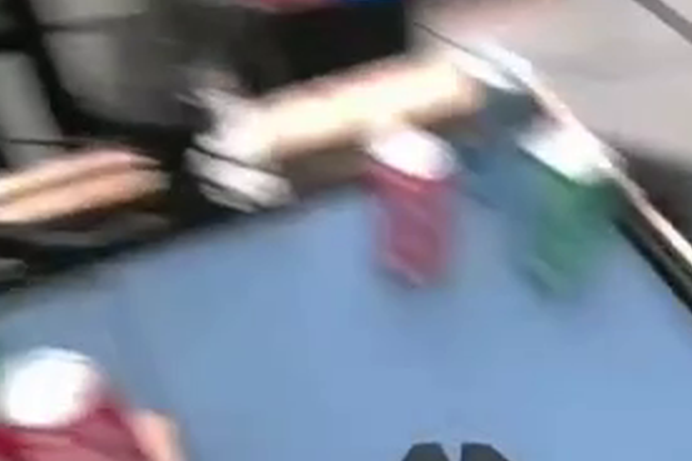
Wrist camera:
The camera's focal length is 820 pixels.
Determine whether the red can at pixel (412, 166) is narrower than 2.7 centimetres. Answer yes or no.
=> no
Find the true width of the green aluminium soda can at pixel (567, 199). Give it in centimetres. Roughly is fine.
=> 7 centimetres
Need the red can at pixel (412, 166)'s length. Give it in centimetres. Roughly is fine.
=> 13 centimetres
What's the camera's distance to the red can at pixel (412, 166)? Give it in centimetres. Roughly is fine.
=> 64 centimetres
